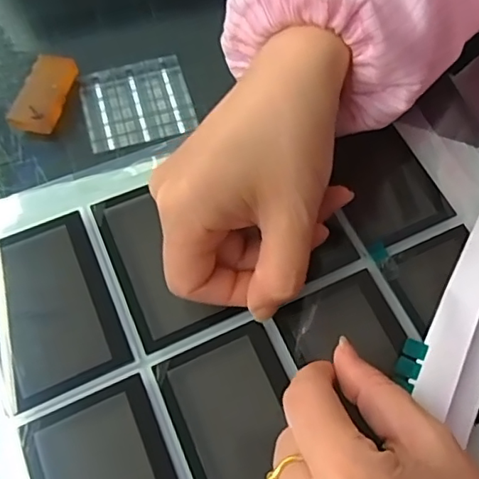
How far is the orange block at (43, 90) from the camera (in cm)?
30.0
